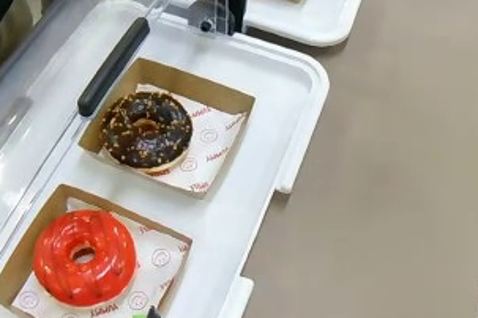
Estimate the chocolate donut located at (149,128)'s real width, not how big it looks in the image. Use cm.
9.0cm

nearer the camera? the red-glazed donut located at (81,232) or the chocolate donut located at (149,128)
The red-glazed donut

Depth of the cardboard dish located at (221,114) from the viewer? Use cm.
61.2cm

